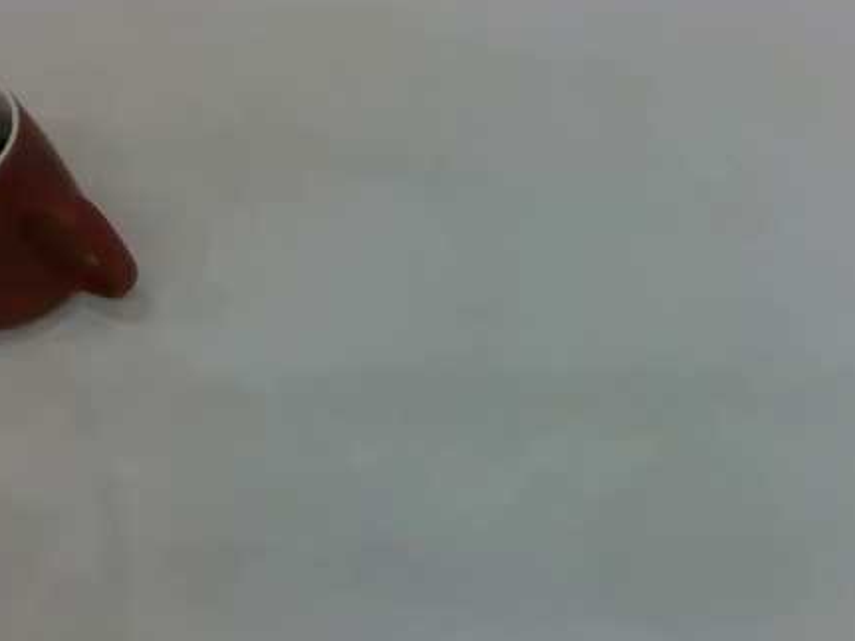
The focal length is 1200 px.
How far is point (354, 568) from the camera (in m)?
0.52
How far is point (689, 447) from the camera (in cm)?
54.5
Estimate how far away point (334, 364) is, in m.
0.57
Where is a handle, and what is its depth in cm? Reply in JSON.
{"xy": [72, 237], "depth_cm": 53.6}
